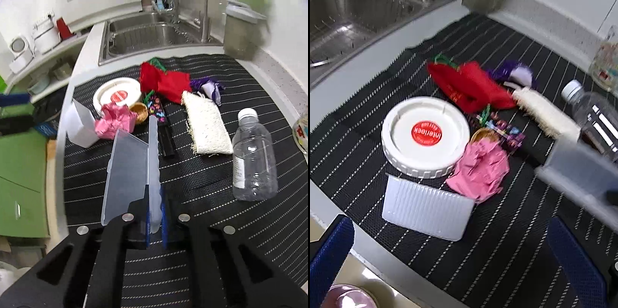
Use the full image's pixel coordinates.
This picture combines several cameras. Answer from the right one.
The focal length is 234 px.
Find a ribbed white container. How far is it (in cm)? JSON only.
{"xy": [427, 208], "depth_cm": 18.1}
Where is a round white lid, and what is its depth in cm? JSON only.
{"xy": [425, 136], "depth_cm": 25.0}
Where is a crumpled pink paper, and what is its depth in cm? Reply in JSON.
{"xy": [481, 170], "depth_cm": 21.8}
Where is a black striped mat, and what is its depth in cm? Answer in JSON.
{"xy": [509, 260], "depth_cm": 21.1}
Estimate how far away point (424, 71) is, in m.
0.306
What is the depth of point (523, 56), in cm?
37.2
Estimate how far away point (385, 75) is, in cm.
30.1
